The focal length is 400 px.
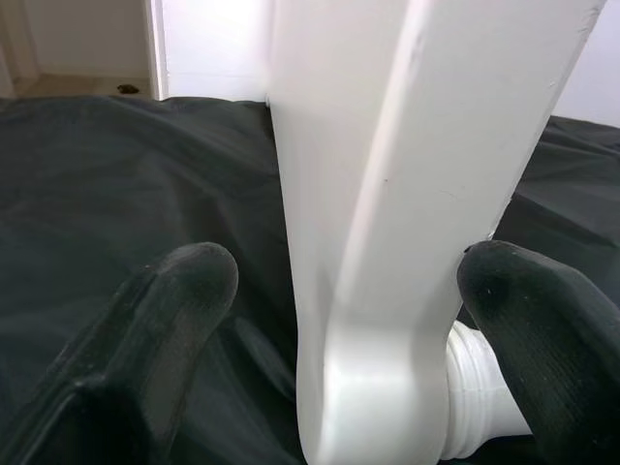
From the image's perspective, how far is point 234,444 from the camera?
15.2cm

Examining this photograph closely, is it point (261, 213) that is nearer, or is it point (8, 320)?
point (8, 320)

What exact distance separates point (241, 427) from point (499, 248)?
12.4 centimetres

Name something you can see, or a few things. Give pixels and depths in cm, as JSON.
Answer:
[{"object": "white bottle", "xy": [359, 388], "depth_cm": 11.9}]

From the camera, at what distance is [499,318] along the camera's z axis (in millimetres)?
84

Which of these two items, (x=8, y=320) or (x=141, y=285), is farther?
(x=8, y=320)

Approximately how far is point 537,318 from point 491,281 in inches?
0.61

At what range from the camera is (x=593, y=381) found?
58mm

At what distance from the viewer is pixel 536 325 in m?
0.071

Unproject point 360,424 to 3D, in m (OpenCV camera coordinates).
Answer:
(0.014, 0.059, 0.119)

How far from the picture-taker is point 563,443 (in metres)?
0.062

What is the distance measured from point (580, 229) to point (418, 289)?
320mm

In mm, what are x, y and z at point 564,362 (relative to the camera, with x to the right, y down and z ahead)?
(41, 21, 63)

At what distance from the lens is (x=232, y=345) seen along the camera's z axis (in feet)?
0.629

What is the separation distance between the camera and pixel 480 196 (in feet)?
0.309

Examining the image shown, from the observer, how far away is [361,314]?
110 mm

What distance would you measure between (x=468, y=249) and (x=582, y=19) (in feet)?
0.173

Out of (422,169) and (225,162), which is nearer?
(422,169)
